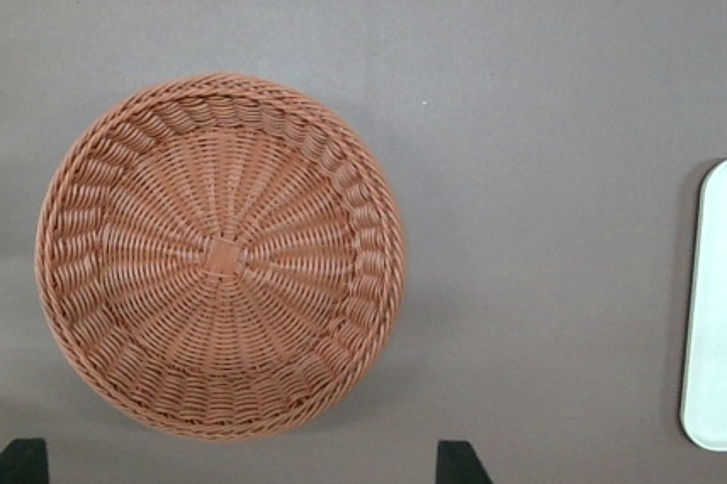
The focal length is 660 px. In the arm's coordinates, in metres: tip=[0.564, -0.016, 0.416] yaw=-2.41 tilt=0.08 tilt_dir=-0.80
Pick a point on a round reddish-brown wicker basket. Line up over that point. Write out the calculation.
Round reddish-brown wicker basket: pixel (219, 257)
Spot straight below the gripper: (281, 261)
Offset right in the image ≈ -0.052 m
Offset up in the image ≈ 0.004 m
Image right, in the arm's axes = (cos(yaw), sin(yaw)) = (cos(-2.41), sin(-2.41)) = (-0.744, -0.668)
Image up, in the arm's axes = (-sin(yaw), cos(yaw)) = (0.668, -0.744)
Move = offset right * image right + offset up * image up = -0.052 * (-0.744, -0.668) + 0.004 * (0.668, -0.744) = (0.041, 0.032) m
Goal = tip + move = (0.564, -0.016) + (0.041, 0.032) = (0.605, 0.016) m
Distance to move = sqrt(0.041^2 + 0.032^2) = 0.052 m
Lined up already (within 0.02 m)? 0.052 >= 0.02, so no
